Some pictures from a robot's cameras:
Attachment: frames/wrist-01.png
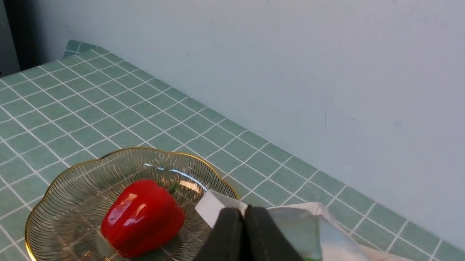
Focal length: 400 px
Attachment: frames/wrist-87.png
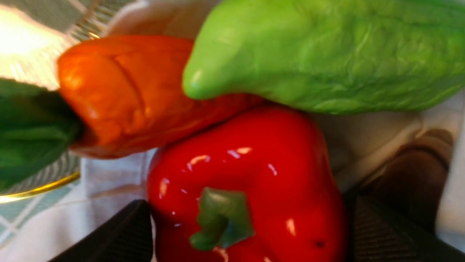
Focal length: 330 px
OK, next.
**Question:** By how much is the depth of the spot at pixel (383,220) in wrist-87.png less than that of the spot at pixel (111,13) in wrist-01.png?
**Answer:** 24.9 inches

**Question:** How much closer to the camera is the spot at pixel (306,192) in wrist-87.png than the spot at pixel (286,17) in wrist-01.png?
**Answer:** 16.7 inches

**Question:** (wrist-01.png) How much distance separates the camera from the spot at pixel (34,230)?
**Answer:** 15.9 inches

